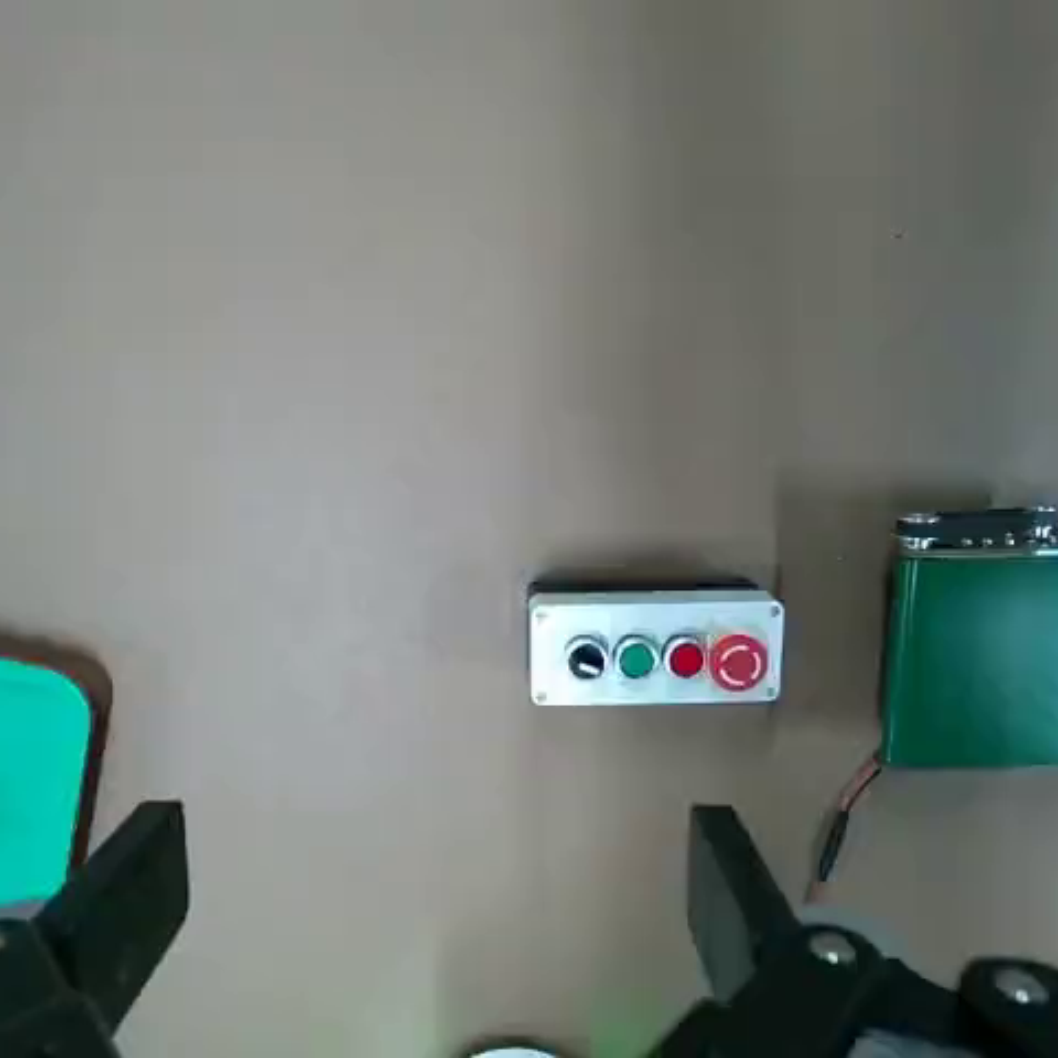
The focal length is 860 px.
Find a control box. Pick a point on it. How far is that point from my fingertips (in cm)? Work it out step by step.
Where the fingertips would meet: at (443, 818), depth ≈ 15.6 cm
Control box: at (677, 644), depth ≈ 56.8 cm
Forward = object depth - fingertip depth = 56.8 - 15.6 = 41.2 cm
Right of the fingertips ≈ 13.4 cm
Down from the fingertips ≈ 1.8 cm
Straight-line distance = √(forward² + right² + down²) = √(41.2² + 13.4² + 1.8²) = 43.4 cm
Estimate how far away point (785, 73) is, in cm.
57.1
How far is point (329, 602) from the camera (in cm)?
64.2
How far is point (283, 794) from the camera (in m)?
0.672
